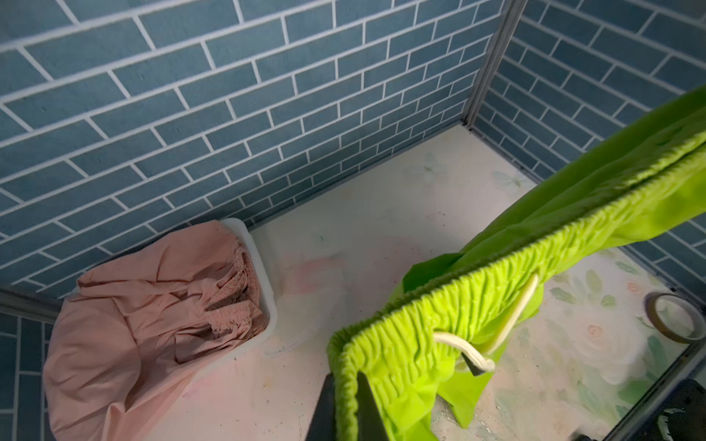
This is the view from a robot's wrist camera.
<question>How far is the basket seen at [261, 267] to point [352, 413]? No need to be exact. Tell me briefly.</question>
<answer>roughly 45 centimetres</answer>
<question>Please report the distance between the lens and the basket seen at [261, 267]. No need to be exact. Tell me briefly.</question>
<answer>Estimated at 49 centimetres.</answer>
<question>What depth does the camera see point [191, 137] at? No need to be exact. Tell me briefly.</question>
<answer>I'd estimate 43 centimetres.</answer>
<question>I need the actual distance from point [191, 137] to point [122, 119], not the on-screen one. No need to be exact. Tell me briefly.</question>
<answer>~9 centimetres</answer>
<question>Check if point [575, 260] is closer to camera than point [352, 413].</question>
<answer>no</answer>
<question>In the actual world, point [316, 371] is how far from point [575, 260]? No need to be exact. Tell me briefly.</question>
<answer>Looks like 46 centimetres.</answer>
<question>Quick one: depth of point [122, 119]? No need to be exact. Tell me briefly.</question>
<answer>Roughly 36 centimetres.</answer>
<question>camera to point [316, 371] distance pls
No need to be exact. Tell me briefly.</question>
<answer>About 49 centimetres.</answer>
